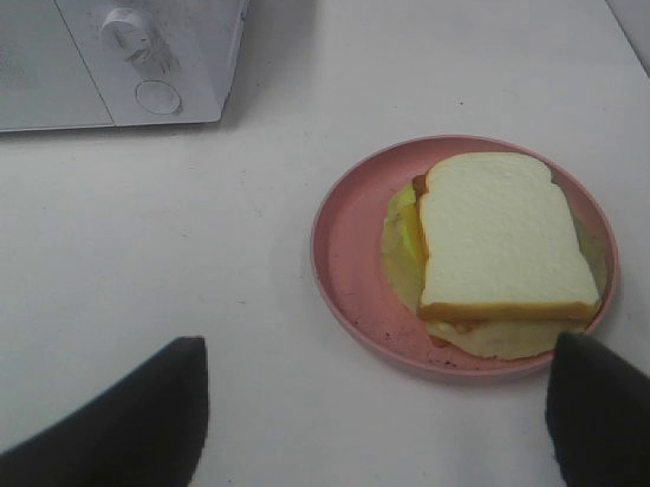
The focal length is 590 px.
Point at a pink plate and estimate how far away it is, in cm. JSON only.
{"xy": [356, 289], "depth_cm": 41.0}
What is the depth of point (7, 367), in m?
0.392
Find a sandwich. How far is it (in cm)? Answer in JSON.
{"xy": [485, 258], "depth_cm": 36.9}
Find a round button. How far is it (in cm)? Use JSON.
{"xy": [158, 98], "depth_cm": 49.8}
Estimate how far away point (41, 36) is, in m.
0.451
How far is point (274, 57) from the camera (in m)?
0.609
